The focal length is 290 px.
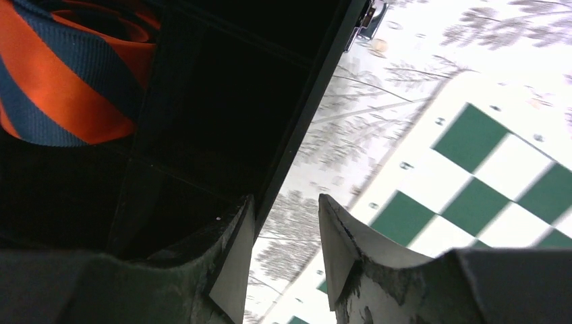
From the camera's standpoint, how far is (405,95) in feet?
0.63

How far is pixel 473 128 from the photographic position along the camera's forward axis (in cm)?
19.5

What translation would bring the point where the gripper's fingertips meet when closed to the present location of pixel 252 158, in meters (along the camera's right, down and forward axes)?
(-0.021, -0.023, 0.028)

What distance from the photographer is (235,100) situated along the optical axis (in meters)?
0.17

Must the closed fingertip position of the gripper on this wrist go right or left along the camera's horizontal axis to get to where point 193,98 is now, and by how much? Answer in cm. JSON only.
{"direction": "left", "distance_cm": 5.3}

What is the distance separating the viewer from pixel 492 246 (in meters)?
0.22

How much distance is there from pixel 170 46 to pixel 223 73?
0.03 metres

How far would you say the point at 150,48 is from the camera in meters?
0.15

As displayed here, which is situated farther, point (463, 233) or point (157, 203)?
point (463, 233)

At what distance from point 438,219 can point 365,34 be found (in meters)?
0.14

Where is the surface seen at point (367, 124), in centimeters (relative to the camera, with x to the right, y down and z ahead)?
(5.4, -2.8, 20.1)

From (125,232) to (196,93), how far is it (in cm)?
10.4

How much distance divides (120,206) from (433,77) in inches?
8.58

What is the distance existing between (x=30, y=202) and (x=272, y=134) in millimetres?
165

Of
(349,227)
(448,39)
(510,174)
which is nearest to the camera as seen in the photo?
(349,227)

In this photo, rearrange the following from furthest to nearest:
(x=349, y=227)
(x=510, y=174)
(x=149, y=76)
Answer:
(x=510, y=174) → (x=149, y=76) → (x=349, y=227)

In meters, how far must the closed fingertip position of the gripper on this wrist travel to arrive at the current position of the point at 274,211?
0.08

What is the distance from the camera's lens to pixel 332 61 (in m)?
0.12

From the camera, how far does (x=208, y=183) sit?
0.18 m

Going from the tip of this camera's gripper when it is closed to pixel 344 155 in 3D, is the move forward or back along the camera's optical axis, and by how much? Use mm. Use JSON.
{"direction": "forward", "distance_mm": 60}

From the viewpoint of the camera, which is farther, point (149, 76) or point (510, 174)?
point (510, 174)

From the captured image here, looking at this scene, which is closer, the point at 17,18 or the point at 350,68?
the point at 17,18

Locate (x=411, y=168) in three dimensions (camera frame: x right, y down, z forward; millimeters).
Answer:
(87, 2, 208)

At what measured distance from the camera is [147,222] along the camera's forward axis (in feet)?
0.62

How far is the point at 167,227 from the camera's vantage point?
18.9 centimetres

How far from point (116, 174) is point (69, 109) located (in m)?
0.07

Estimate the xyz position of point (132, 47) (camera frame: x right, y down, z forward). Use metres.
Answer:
(-0.073, -0.055, 0.135)
